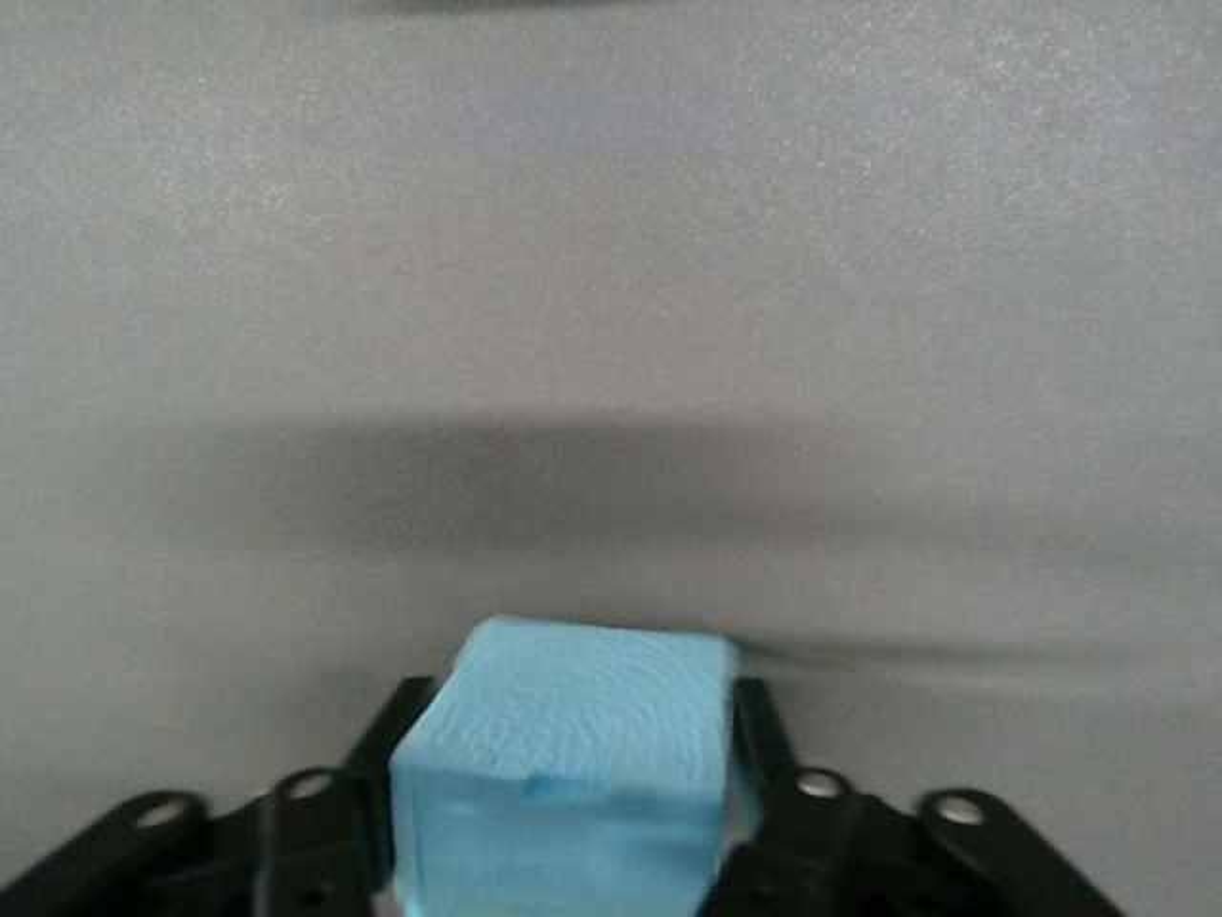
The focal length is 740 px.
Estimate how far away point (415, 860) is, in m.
0.13
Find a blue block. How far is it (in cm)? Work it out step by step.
Position in the image: (558, 782)
Opposite edges: (391, 761), (724, 787)
Apparent span = √((724 − 391)² + (787 − 761)²) = 334 px
Actual span ≈ 5.6 cm
Distance = focal length × actual span ÷ apparent span = 740 × 5.6 ÷ 334 = 12.4 cm
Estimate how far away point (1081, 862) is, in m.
0.17
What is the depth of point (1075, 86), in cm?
14.1
